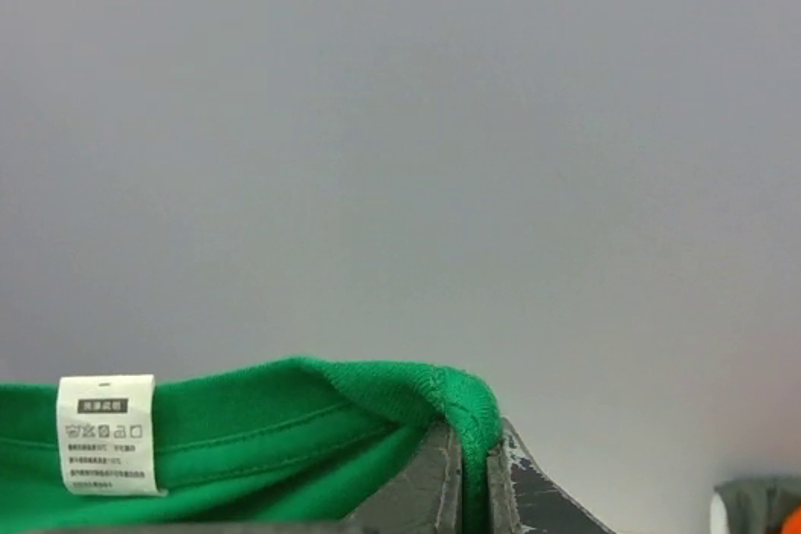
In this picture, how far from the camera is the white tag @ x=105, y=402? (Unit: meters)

0.165 m

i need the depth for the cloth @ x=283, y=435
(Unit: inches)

6.4 in

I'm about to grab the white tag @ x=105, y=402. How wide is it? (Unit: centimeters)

2.4 cm

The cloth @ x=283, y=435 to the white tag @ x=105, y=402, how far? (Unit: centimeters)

4.6 cm

